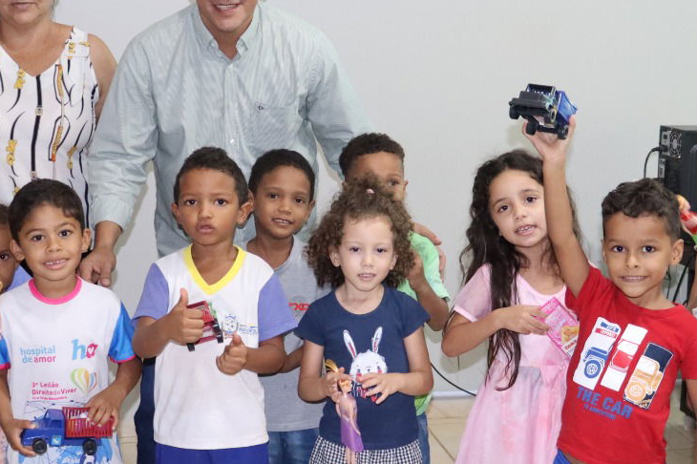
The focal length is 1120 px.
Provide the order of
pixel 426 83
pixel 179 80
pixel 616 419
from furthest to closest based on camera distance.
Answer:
pixel 426 83, pixel 179 80, pixel 616 419

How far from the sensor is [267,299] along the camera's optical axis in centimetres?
254

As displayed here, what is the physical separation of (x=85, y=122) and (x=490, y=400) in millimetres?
1313

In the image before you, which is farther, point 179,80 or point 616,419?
point 179,80

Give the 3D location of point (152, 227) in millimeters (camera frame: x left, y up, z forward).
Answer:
(737, 15, 4219)

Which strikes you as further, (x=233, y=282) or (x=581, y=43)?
(x=581, y=43)

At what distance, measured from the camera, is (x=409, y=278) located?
259 cm

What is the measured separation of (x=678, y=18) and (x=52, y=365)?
3.04 metres

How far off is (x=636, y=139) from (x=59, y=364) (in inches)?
111

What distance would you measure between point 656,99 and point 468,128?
80 centimetres

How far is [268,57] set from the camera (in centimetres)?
294

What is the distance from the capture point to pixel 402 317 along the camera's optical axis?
8.20 ft

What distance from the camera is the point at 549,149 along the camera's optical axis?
222cm

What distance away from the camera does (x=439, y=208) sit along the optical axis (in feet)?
14.5

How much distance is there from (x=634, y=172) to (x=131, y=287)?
2053 millimetres

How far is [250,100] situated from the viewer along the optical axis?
9.64 ft

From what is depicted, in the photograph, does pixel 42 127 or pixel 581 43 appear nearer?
pixel 42 127

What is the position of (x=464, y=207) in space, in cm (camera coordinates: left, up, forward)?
(-46, 10, 442)

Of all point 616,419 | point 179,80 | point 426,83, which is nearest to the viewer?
point 616,419

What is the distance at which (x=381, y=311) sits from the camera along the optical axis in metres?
2.49

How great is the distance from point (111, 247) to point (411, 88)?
73.9 inches

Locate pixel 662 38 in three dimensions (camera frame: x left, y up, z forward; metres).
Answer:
(-1.25, 0.77, 4.49)

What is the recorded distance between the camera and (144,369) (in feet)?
9.65
